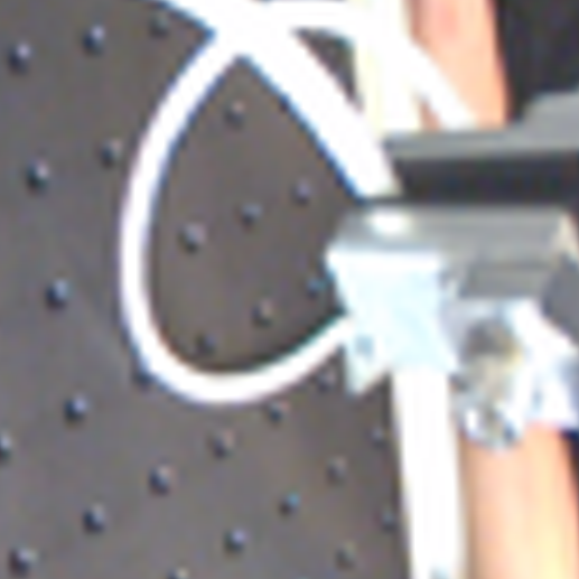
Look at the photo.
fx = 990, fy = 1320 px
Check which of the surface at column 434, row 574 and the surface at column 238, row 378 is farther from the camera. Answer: The surface at column 434, row 574
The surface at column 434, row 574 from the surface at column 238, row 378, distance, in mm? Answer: Approximately 140 mm
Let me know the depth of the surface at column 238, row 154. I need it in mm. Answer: Approximately 308 mm
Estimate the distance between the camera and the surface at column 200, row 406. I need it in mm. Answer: Approximately 299 mm
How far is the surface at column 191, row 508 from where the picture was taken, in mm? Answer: Approximately 297 mm
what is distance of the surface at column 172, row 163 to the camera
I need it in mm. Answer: Approximately 289 mm
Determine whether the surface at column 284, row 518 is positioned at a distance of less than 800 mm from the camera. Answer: Yes
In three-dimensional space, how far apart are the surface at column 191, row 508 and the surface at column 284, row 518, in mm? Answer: Approximately 41 mm
